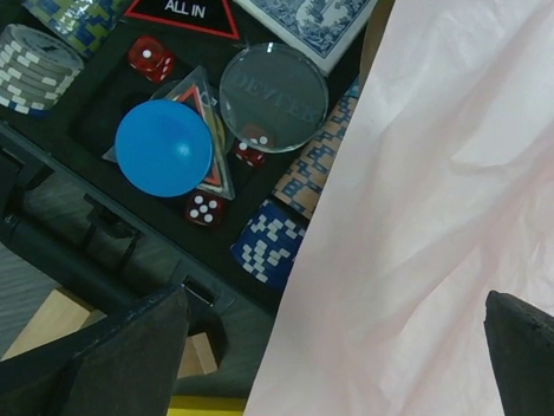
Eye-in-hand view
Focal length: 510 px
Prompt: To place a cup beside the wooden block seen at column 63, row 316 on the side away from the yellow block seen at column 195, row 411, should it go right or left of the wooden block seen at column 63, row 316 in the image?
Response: left

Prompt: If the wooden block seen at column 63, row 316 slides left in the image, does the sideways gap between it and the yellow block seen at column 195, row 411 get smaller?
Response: no

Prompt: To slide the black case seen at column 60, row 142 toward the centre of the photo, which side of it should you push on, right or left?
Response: left

